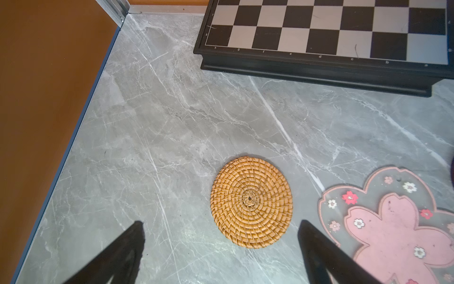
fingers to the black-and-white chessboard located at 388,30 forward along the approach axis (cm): 16
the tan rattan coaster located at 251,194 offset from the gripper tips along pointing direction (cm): 10
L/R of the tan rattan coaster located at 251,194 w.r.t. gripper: right
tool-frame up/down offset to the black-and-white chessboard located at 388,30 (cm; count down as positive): -11
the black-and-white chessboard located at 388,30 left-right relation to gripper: right
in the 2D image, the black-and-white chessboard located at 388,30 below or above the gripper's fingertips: above
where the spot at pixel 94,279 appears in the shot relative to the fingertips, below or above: below
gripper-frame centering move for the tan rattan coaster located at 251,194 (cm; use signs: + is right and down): 4, 7
